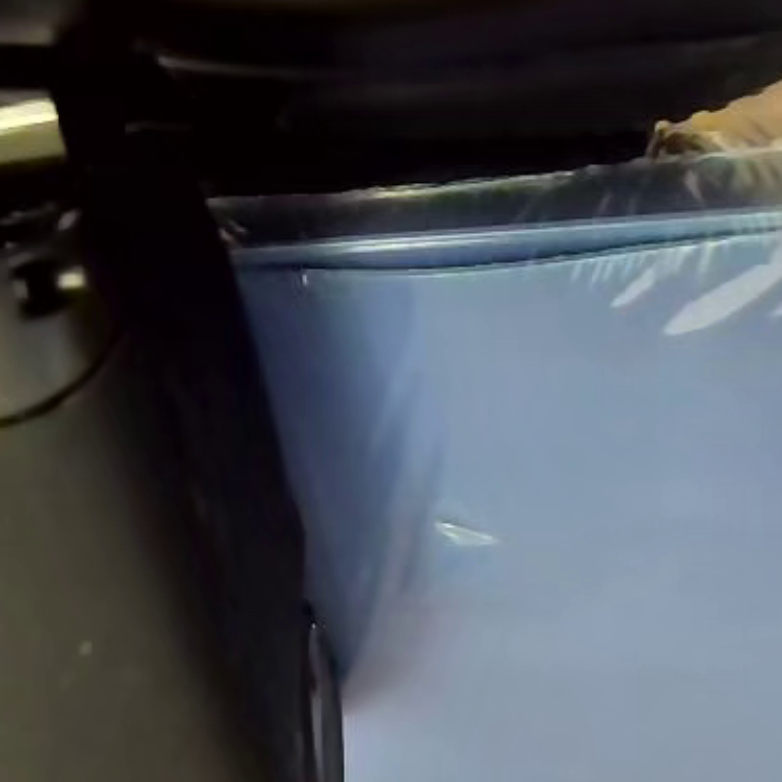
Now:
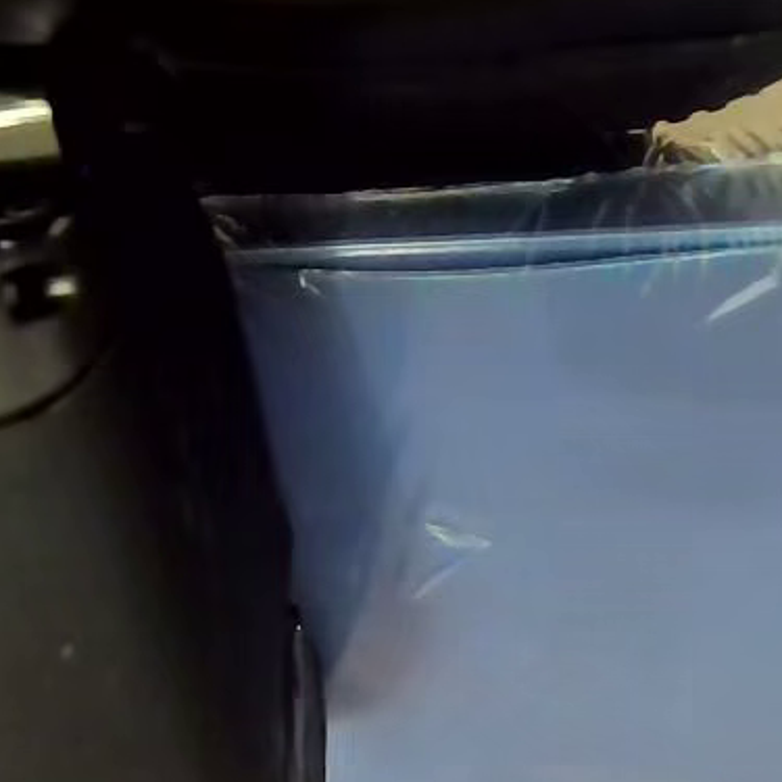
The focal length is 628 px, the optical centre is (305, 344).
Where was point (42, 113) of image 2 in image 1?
moved
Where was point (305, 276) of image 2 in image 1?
moved
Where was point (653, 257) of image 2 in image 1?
moved
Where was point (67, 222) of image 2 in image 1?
on the gripper
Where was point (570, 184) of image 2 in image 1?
on the gripper
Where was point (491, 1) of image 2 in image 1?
on the gripper
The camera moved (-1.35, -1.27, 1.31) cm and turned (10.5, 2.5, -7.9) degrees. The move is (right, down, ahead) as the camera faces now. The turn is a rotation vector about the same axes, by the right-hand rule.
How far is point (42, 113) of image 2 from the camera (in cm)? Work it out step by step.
Same point in image 1: it moved, so can't triangulate
Estimated depth ≈ 5.2 cm
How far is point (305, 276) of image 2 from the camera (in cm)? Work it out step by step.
Same point in image 1: it moved, so can't triangulate
Estimated depth ≈ 7.2 cm
